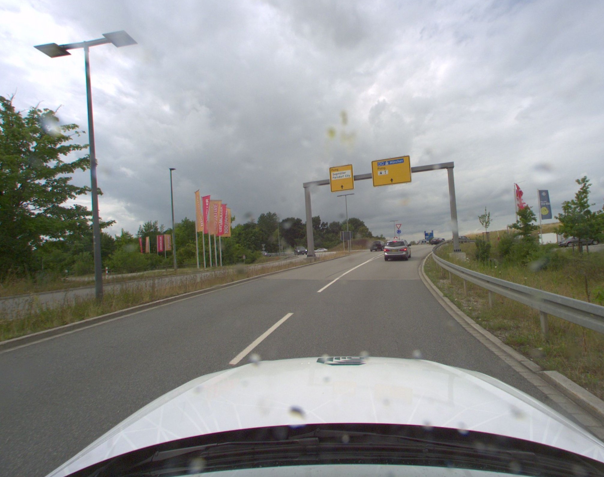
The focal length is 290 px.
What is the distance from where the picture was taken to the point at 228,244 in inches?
1768

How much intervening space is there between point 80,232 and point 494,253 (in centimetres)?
3736

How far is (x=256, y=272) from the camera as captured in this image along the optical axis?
1517 centimetres

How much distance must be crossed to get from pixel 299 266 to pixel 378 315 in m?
13.0

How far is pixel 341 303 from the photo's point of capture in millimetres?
7652

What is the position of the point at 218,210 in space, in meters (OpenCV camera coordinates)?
(-9.40, -3.23, 35.45)

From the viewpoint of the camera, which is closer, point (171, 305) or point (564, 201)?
point (171, 305)

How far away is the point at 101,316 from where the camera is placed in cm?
676

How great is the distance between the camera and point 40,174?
18.9 metres

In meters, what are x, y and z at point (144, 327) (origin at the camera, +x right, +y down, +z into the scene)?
(-2.96, 1.70, 5.95)

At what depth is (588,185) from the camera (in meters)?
16.5

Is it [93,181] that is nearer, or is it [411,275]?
[93,181]

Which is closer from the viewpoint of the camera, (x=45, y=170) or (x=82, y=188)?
(x=45, y=170)

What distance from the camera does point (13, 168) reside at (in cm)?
1689

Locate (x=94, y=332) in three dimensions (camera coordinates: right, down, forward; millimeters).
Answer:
(-3769, 1714, 5836)

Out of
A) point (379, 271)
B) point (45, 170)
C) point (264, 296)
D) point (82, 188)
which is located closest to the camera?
point (264, 296)

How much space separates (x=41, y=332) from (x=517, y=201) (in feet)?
130

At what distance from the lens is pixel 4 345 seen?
5026mm

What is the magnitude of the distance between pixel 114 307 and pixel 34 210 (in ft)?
47.0

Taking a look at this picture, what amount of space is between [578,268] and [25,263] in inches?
1211

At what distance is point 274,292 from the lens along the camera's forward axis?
990 centimetres

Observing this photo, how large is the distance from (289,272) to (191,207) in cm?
1793

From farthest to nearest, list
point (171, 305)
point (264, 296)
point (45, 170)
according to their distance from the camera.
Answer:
1. point (45, 170)
2. point (264, 296)
3. point (171, 305)
